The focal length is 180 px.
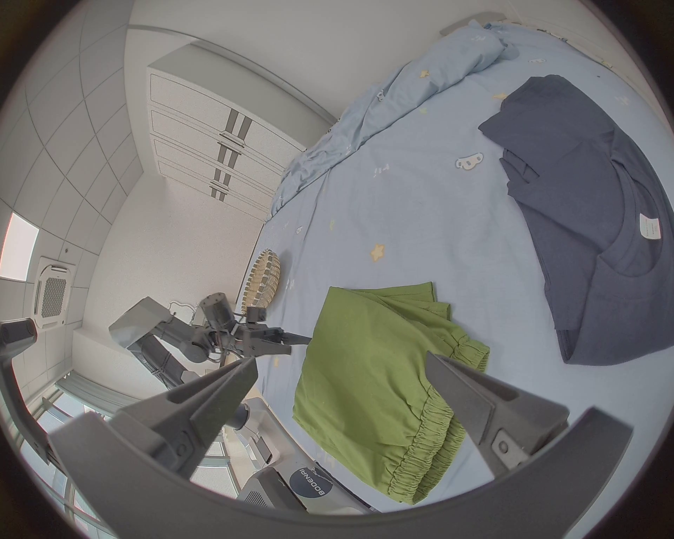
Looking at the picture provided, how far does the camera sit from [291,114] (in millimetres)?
1154

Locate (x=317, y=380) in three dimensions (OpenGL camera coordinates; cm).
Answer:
(-3.0, -17.6, -26.2)

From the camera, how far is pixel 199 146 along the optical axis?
123.1 centimetres

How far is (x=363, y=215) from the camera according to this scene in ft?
1.364

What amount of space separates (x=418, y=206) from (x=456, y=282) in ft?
0.519

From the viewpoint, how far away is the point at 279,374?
0.451 meters

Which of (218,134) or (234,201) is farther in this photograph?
(234,201)

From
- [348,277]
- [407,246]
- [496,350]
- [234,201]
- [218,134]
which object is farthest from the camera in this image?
[234,201]

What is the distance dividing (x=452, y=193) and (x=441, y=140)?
0.158m

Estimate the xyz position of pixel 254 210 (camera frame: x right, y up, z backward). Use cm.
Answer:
(-107.8, 78.8, -221.6)

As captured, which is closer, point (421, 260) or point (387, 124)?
point (421, 260)

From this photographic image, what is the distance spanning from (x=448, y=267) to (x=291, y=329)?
415mm

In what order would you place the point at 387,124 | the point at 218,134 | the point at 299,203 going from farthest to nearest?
the point at 218,134 → the point at 299,203 → the point at 387,124

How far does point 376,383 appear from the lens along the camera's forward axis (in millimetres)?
201

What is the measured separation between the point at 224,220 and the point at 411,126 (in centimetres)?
265.0

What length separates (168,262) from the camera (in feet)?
7.231

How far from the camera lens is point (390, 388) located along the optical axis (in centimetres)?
18.4

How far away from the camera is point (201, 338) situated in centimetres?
31.3

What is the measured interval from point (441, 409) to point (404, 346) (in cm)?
7.7

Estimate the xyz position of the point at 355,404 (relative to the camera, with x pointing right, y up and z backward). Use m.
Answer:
(0.025, -0.177, -0.207)

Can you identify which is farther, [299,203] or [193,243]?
[193,243]

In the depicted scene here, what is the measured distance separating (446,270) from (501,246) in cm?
7.9

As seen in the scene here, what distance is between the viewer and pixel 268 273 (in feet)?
1.972
